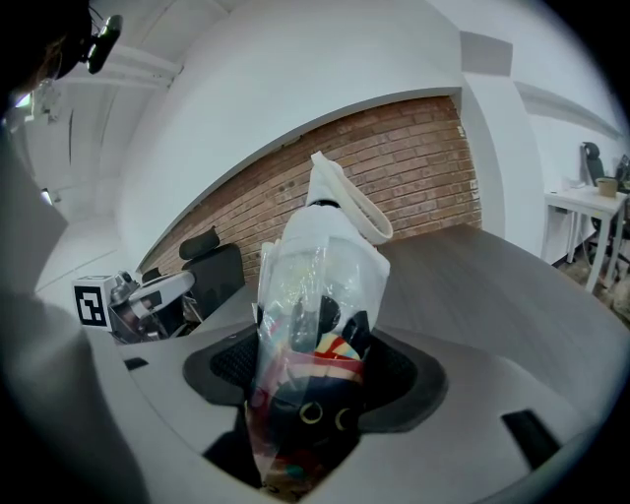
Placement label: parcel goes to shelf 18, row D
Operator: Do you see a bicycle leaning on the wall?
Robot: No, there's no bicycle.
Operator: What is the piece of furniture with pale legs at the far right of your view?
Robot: A white table
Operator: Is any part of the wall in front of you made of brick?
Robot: Yes, part of the wall is brick.
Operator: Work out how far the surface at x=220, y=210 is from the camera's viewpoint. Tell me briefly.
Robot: Somewhere near 1057mm.
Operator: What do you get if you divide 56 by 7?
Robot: 8
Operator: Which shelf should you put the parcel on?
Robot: Shelf 18
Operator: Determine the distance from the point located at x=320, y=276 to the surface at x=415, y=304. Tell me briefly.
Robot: Estimated: 356mm.
